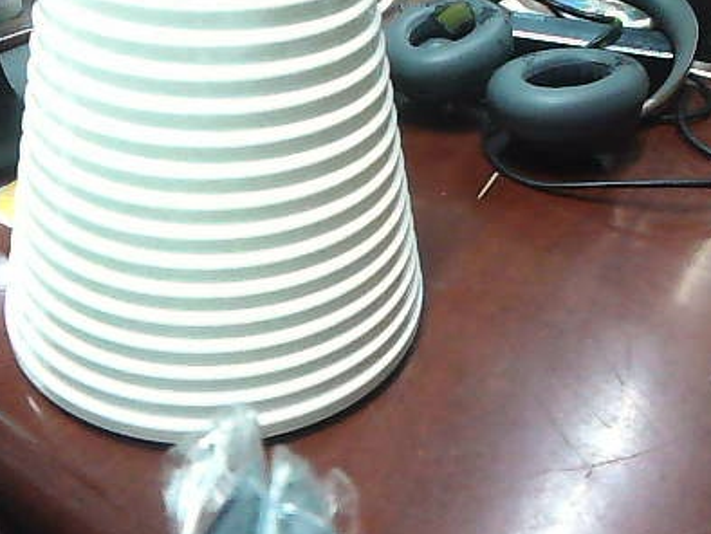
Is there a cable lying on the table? Yes, there is.
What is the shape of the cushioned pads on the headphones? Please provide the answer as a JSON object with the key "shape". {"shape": "ring"}
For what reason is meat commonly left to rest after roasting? Meat is rested after roasting so that it retains more of its juices when it is carved.
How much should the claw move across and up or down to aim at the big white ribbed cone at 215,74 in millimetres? Left by 32 millimetres, up by 9 millimetres.
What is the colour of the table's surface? The table's surface is reddish-brown.
